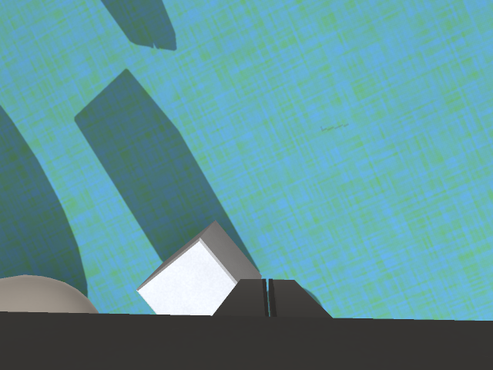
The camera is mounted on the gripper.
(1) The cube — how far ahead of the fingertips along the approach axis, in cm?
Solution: 1.2 centimetres.
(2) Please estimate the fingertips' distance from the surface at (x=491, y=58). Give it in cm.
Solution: 12.2 centimetres.
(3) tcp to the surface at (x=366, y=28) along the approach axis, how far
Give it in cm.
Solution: 4.7 centimetres.
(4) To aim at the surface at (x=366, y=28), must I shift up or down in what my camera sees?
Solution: Up.
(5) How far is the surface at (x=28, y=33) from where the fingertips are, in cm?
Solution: 14.6 centimetres.
